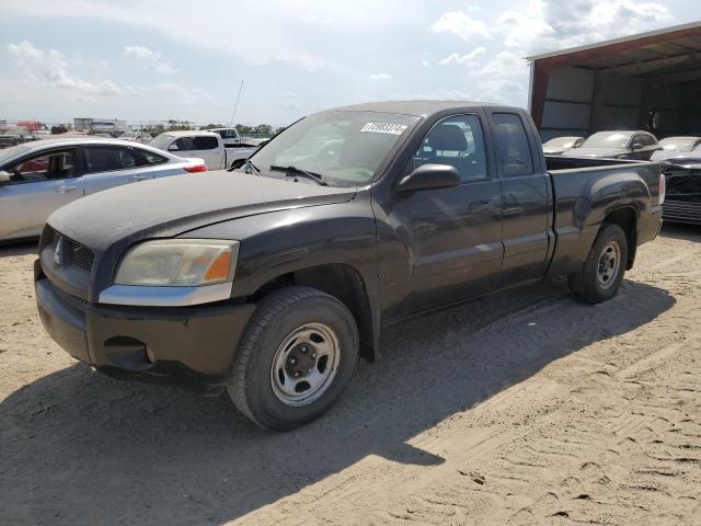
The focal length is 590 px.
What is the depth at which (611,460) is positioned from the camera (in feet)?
10.1

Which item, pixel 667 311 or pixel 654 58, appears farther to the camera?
pixel 654 58

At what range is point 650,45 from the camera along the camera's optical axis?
22.7 metres

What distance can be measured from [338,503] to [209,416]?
1.10 metres

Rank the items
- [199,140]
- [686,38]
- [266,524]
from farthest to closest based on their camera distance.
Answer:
[686,38], [199,140], [266,524]

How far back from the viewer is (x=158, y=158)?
8836 millimetres

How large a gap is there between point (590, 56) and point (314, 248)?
24.8 m

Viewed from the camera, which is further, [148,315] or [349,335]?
[349,335]

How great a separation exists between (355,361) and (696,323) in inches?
133

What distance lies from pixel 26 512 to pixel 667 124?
3971cm

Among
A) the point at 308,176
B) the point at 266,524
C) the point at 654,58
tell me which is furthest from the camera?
the point at 654,58

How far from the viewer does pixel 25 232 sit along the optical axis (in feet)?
25.3

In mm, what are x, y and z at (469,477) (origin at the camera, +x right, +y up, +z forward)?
(588, -1060, 2936)

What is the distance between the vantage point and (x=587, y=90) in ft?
96.0

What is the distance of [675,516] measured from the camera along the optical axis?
265 cm

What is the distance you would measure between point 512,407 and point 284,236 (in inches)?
70.0

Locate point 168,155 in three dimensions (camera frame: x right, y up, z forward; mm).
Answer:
(-2769, 1638, 9000)

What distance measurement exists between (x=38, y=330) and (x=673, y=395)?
4671mm

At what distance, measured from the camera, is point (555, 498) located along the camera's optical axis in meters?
2.77

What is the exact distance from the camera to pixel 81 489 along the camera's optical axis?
111 inches

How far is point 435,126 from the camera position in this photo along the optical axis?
4.04m

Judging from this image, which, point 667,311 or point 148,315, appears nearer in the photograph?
point 148,315

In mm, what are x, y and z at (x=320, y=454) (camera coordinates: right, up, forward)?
(-159, -1009, 3131)
